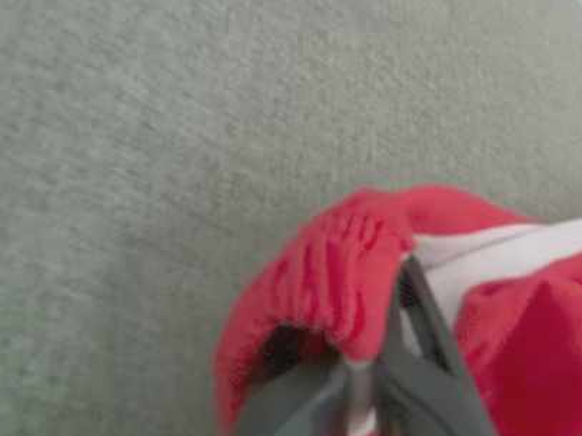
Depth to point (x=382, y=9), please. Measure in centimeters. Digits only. 16.8
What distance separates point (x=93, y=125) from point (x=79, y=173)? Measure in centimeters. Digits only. 0.8
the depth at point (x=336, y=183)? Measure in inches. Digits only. 5.4
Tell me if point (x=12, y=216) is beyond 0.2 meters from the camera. No.
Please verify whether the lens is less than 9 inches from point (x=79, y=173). Yes.
